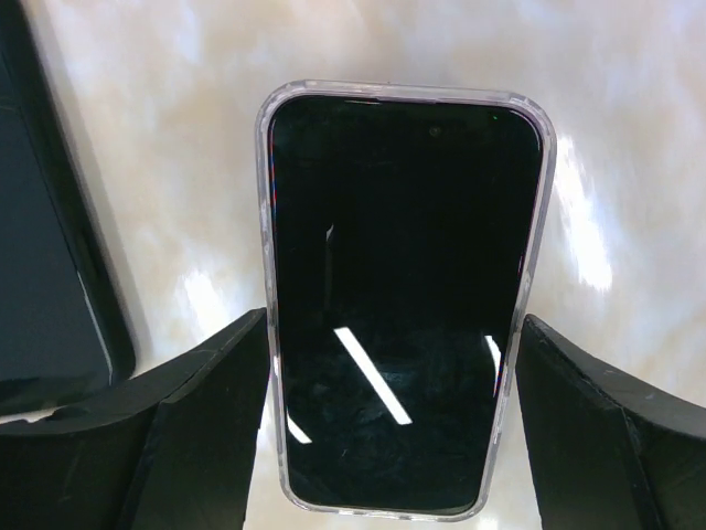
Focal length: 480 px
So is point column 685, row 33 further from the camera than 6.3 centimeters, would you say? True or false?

True.

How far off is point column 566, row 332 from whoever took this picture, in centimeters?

16.5 centimeters.

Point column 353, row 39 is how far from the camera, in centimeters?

15.5 centimeters.

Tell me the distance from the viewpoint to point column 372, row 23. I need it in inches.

6.0 inches.

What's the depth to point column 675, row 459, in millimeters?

57 millimeters.

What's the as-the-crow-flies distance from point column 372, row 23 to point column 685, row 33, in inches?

3.9 inches.

